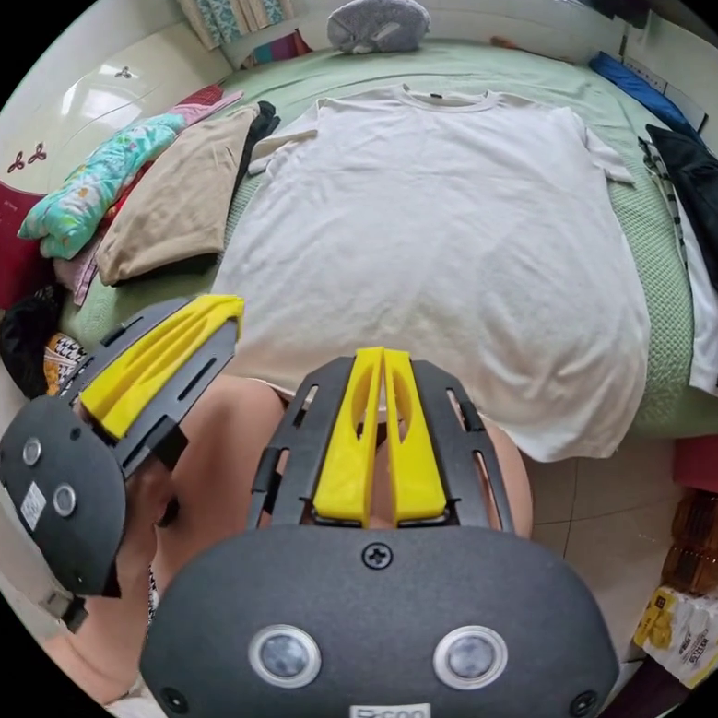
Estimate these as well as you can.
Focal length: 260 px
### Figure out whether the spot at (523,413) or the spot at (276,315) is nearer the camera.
The spot at (523,413)

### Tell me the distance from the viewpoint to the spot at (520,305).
Around 17.4 cm

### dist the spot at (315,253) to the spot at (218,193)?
Around 18.3 cm

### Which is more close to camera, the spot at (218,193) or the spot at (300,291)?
The spot at (300,291)

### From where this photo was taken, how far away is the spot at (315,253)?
Around 23.7 cm

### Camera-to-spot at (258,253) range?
Around 26.0 cm

